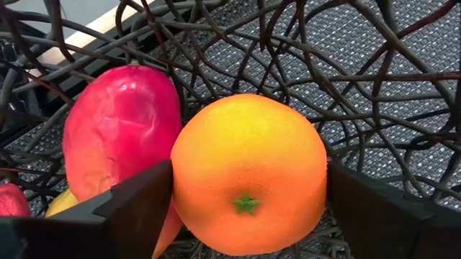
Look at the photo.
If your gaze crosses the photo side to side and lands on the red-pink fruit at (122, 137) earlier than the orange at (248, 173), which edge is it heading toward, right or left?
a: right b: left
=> a
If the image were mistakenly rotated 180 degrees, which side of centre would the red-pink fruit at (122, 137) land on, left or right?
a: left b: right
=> b
